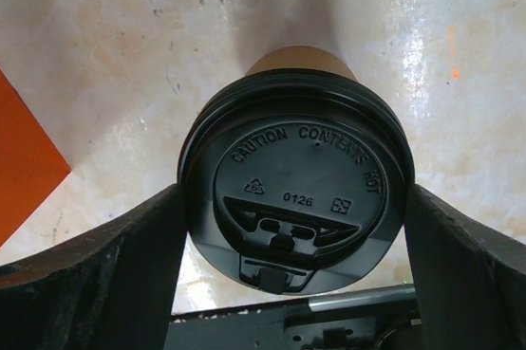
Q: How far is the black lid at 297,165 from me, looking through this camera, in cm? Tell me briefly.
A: The black lid at 297,165 lies at roughly 13.1 centimeters from the camera.
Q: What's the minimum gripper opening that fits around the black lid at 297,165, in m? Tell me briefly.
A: A gripper closing on the black lid at 297,165 needs an opening of about 0.077 meters.
